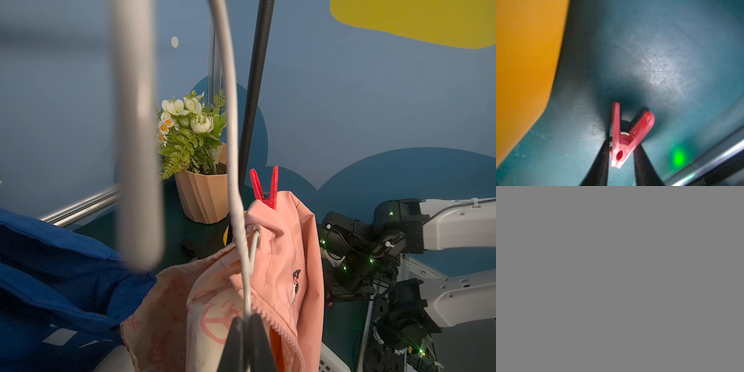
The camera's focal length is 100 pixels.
- Which one is more in the foreground, the surface at [632, 72] or the surface at [668, 154]?
1. the surface at [632, 72] 2. the surface at [668, 154]
- 1. the surface at [632, 72]
- Tell me how far into the scene the red peg near [625, 138] sits, measured from the camera.
1. 3.5 in 2. 5.2 in 3. 2.3 in
- 1. 3.5 in
- what is distance of the surface at [535, 153] to the camera
1. 8.3 in 2. 2.1 in 3. 4.2 in
- 3. 4.2 in
- distance the red peg near [625, 138] and the surface at [666, 18]
1. 3.3 in 2. 2.0 in
- 1. 3.3 in
- What's the length of the vector from the surface at [668, 154] to the surface at [562, 161]?
1. 2.3 in 2. 15.7 in 3. 4.4 in 4. 8.3 in
- 3. 4.4 in
- I'd like the distance from the camera to the surface at [696, 16].
1. 1.1 in 2. 0.5 in 3. 2.4 in
- 3. 2.4 in
- how far between the surface at [535, 153] and the surface at [632, 72]
1. 9.9 in 2. 4.8 in 3. 20.3 in 4. 2.3 in
- 2. 4.8 in
